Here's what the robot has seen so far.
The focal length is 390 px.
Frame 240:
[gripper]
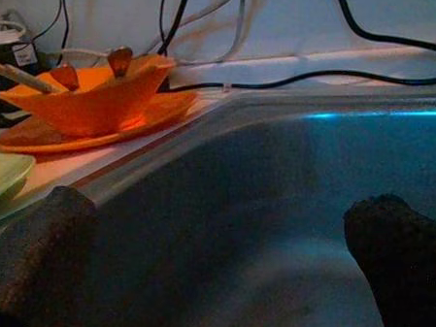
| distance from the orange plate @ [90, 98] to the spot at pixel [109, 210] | 5.2 inches |
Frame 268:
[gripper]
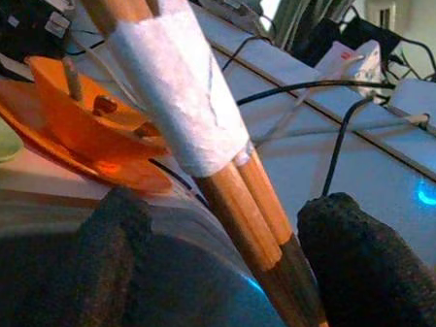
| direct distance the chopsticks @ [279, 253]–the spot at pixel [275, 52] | 19.3 inches |
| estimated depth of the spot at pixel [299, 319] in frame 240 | 14.6 inches |
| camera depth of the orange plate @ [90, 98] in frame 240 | 14.0 inches |
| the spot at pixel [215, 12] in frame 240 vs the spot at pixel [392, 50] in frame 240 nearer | The spot at pixel [392, 50] in frame 240 |
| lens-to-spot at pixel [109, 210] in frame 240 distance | 10.7 inches |
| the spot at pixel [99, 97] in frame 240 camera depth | 14.2 inches |
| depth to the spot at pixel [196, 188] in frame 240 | 13.8 inches |
